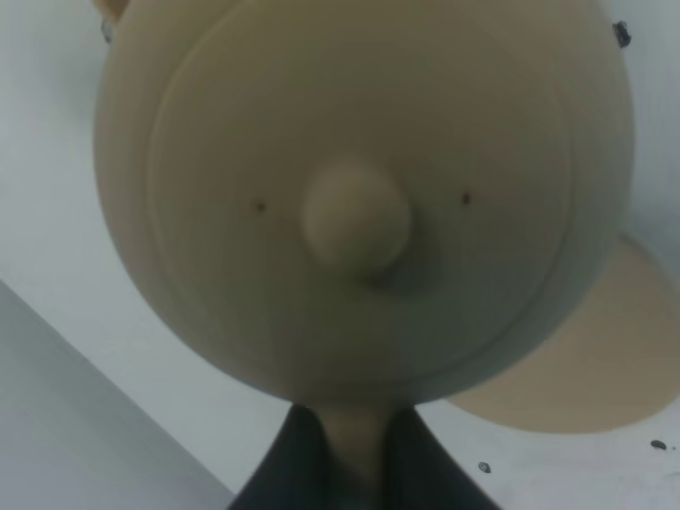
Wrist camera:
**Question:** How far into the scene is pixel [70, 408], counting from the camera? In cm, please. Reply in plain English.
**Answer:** It's roughly 48 cm from the lens.

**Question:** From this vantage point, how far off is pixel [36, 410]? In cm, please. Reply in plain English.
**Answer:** Approximately 47 cm.

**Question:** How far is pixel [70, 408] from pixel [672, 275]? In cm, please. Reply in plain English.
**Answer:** My estimate is 42 cm.

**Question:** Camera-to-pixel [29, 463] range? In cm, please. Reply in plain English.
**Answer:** It's roughly 46 cm from the lens.

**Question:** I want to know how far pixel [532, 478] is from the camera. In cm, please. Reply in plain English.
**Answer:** Its depth is about 32 cm.

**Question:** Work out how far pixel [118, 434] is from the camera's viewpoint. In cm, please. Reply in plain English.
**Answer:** The depth is 50 cm.

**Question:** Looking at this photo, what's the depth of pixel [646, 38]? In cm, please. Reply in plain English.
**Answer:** 17 cm from the camera.

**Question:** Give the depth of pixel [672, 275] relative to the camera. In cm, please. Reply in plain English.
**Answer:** Its depth is about 21 cm.

